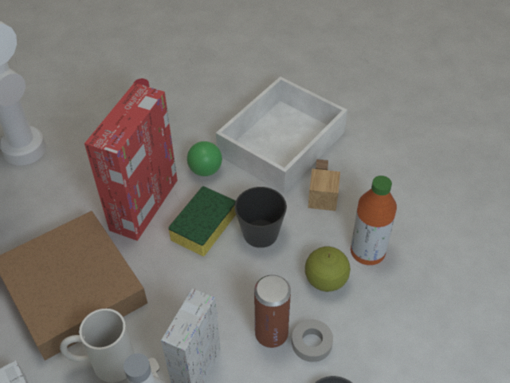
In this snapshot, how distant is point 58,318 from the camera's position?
104.0 cm

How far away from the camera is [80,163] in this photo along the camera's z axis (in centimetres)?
131.4

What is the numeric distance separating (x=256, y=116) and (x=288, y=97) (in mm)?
83

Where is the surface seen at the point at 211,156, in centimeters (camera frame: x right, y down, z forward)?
(-8.0, -6.4, 124.5)

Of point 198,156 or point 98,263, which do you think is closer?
point 98,263

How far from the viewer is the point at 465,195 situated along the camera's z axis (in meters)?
1.255

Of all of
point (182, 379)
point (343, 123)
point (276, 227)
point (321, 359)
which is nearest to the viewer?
point (182, 379)

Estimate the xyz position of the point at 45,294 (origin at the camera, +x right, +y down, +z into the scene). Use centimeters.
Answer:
(-33.2, 16.3, 106.8)

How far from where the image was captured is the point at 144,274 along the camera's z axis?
1.148 m

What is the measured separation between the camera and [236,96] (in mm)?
1436

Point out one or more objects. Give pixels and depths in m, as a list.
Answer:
- ball (204,159): 1.242 m
- can (272,310): 0.967 m

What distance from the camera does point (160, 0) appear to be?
166.6cm

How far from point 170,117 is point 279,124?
0.738 ft

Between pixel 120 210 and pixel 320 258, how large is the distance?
34.5 centimetres

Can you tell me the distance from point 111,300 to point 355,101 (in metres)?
0.673

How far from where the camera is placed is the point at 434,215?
1227 millimetres

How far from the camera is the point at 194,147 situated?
4.121 feet

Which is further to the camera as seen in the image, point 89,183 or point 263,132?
point 263,132
